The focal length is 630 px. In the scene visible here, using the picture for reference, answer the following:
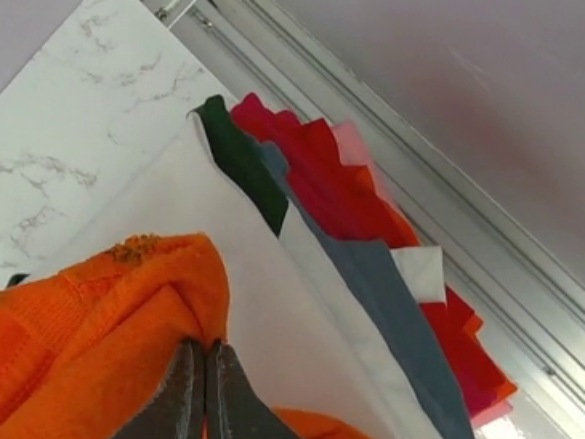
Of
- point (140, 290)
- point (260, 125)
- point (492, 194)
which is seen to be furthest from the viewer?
point (492, 194)

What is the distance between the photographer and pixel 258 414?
9.7 cm

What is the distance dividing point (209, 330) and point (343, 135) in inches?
12.02

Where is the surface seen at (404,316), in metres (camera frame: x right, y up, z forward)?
(0.055, -0.048, 0.314)

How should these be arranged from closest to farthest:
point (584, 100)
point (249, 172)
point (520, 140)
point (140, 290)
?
point (140, 290), point (584, 100), point (249, 172), point (520, 140)

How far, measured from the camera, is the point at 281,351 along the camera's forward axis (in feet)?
0.857

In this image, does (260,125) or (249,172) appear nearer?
(249,172)

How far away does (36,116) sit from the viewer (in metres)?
0.518

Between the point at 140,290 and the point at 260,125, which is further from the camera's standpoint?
the point at 260,125

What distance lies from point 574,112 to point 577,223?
113mm

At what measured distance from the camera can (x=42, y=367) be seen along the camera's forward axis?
15.7cm

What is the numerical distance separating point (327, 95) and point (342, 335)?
27.9 cm

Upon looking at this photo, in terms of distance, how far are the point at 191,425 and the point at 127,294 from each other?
0.058 metres

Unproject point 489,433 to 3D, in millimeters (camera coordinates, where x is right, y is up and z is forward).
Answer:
(120, -132, 391)

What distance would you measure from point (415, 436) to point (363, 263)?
10.9 centimetres

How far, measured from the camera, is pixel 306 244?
28.4cm

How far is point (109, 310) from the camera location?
0.475 feet

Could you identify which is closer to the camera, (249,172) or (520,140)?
(249,172)

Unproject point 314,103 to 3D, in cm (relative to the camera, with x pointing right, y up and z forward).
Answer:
(1.6, 8.7, 48.7)

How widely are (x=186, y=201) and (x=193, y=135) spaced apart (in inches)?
1.32

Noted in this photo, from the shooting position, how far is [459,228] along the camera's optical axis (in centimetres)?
44.8

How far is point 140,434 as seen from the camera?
0.284ft

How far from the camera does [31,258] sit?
49.2cm
